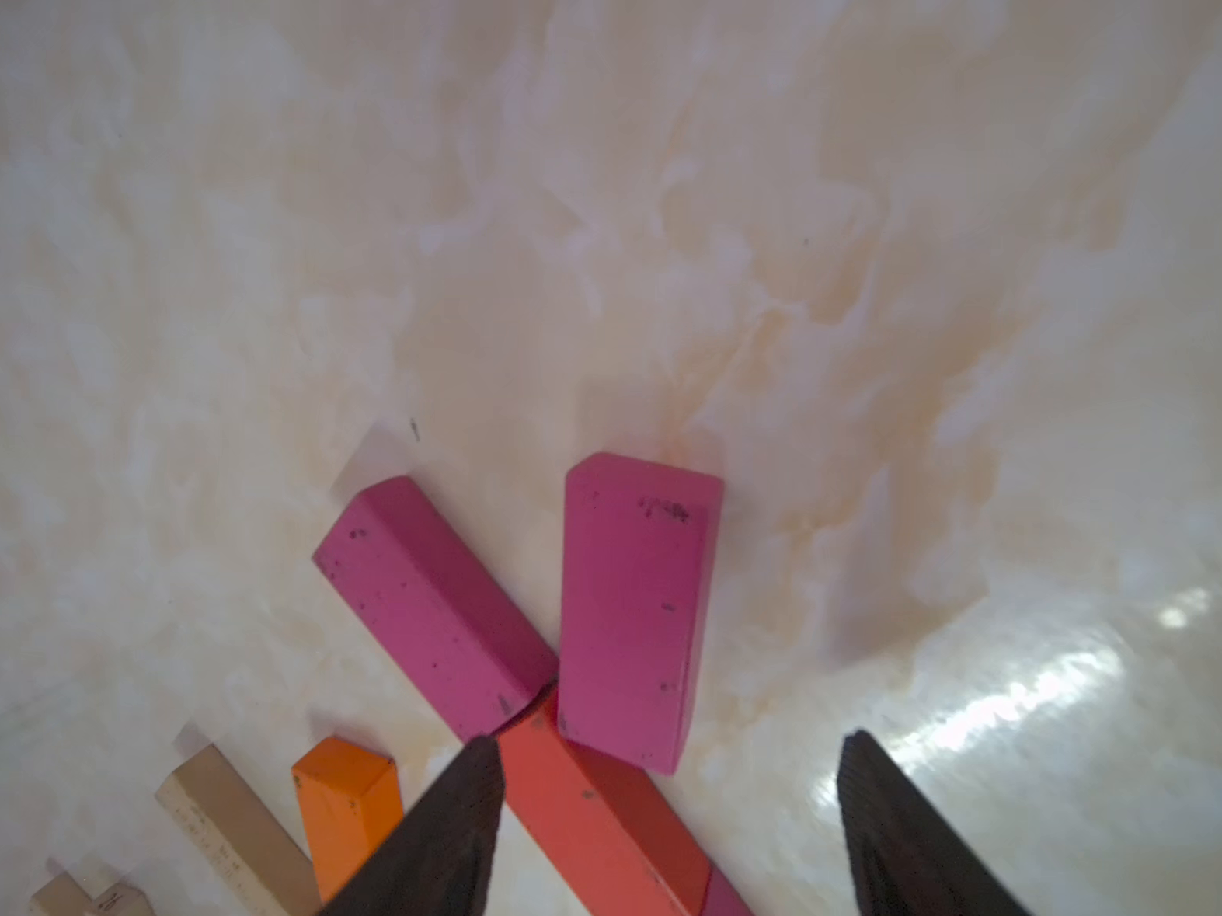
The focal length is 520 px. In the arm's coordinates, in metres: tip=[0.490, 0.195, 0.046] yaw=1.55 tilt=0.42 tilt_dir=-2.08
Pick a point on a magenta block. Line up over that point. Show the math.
Magenta block: at (395, 558)
Where the gripper would land: (688, 714)
Offset right in the picture ≈ -0.071 m
Offset up in the picture ≈ 0.022 m
Picture right, in the arm's axes = (cos(yaw), sin(yaw)) = (cos(1.55), sin(1.55)) = (0.021, 1.000)
Picture up, in the arm's axes = (-sin(yaw), cos(yaw)) = (-1.000, 0.021)
Move = offset right × picture right + offset up × picture up = -0.071 × (0.021, 1.000) + 0.022 × (-1.000, 0.021) = (-0.023, -0.071) m
Goal = tip + move = (0.490, 0.195) + (-0.023, -0.071) = (0.467, 0.124) m
Distance to move = √((-0.023)² + (-0.071)²) = 0.075 m
Lined up already (within 0.02 m)? 0.075 ≥ 0.02, so no
